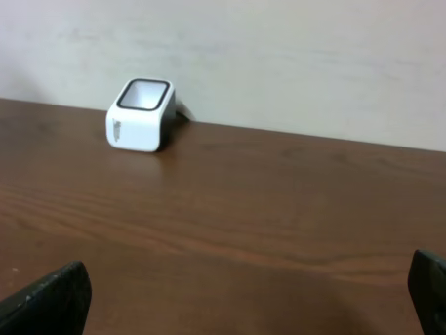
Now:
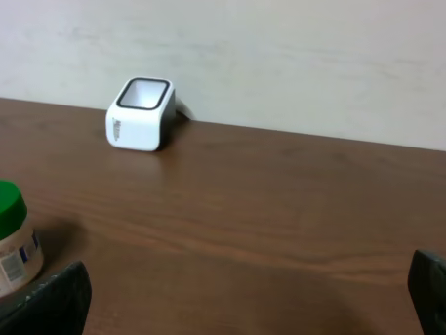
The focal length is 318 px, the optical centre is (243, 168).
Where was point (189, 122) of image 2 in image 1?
[189, 123]
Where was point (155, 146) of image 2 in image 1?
[155, 147]
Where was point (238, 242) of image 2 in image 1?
[238, 243]
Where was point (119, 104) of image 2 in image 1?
[119, 104]
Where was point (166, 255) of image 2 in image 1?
[165, 256]
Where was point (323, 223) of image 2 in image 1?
[323, 223]
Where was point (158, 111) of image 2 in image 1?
[158, 112]
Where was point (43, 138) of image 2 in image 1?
[42, 138]
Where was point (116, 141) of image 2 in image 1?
[116, 142]
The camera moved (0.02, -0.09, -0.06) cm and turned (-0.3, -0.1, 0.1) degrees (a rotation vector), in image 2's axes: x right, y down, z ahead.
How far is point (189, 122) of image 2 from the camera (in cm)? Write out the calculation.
In image 1: (189, 123)
Lens distortion: small
Corrected for the turn = (189, 123) rotated by (0.3, 0.1, -0.1) degrees = (189, 121)
Shift in y = 121 - 122 = -1 px, too small to triangulate
Depth: about 60.6 cm
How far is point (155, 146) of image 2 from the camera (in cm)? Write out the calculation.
In image 1: (155, 147)
Lens distortion: small
Corrected for the turn = (155, 147) rotated by (0.3, 0.1, -0.1) degrees = (156, 145)
Shift in x = 156 - 155 = 1 px, too small to triangulate
Depth: about 48.8 cm
